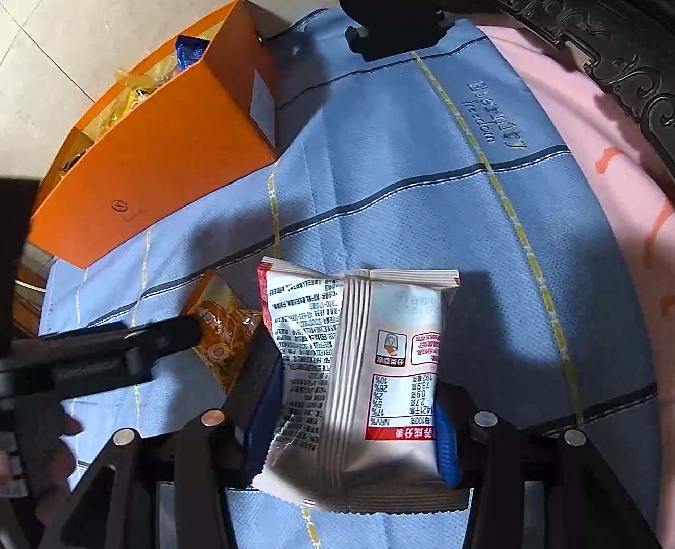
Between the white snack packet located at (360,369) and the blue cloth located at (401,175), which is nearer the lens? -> white snack packet
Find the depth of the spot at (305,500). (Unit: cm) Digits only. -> 9.1
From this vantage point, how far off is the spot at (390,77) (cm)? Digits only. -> 25.5
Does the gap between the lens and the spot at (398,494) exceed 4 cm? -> Yes
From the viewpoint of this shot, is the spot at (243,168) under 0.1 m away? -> No
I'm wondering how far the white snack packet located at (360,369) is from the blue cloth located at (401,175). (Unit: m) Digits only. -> 0.145
